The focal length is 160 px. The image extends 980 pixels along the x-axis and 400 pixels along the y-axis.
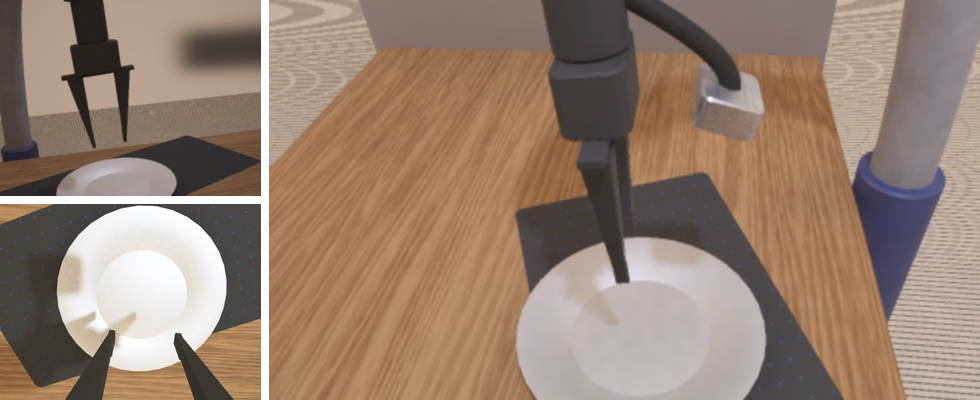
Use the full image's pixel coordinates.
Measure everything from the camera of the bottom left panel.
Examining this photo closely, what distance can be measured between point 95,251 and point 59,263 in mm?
50

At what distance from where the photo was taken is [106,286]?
0.208 m

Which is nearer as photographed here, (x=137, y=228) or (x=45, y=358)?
(x=137, y=228)

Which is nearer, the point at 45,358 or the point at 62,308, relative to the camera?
the point at 62,308

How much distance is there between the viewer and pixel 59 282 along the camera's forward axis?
192 mm

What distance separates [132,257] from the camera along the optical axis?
0.652ft

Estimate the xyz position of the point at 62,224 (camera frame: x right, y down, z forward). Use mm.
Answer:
(-80, -90, 189)

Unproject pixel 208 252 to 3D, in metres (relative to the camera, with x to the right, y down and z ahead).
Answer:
(0.093, -0.058, 0.190)

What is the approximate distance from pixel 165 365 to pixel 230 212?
213mm

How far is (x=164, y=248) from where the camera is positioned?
0.637ft

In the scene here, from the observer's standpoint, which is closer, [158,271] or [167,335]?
[158,271]

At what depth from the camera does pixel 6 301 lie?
0.212 meters

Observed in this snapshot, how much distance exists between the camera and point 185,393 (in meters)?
0.269

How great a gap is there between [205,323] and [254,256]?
0.107 m

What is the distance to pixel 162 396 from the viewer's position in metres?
0.269

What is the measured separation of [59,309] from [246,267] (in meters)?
0.247

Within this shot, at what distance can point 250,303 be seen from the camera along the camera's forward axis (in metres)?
0.227
